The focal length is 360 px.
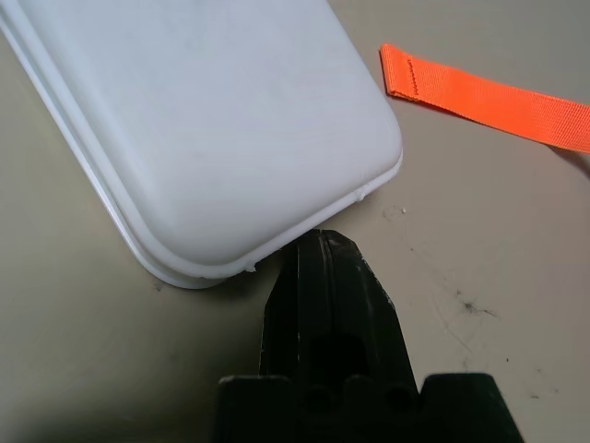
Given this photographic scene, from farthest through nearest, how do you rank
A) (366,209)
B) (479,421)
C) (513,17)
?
(513,17), (366,209), (479,421)

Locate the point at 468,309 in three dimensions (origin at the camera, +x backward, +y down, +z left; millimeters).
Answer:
(-142, 35, -71)

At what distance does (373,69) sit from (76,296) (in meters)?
0.14

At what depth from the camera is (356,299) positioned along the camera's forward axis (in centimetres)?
8.2

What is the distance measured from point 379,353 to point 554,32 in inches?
10.33

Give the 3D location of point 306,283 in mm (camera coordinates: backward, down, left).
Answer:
(-86, 15, -4)

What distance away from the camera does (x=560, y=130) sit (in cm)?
19.6

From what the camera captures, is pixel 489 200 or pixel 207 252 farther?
pixel 489 200

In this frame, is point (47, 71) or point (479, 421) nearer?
point (479, 421)

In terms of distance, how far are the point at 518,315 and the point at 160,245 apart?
15.0 cm

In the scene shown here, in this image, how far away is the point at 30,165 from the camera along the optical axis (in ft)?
0.29

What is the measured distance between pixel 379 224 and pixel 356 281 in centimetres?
5.3

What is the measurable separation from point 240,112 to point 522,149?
0.545 feet

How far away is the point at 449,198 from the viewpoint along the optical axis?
153 millimetres

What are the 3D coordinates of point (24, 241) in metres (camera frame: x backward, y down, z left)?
(-0.084, 0.005, 0.061)

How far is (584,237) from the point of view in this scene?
186mm

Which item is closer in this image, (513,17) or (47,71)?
(47,71)

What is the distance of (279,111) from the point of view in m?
0.09

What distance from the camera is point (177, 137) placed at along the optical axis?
0.08 m

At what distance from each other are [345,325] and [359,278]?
1.6cm

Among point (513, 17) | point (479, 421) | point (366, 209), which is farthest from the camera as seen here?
point (513, 17)

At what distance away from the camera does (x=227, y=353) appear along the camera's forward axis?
99 millimetres

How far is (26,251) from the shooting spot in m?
0.08
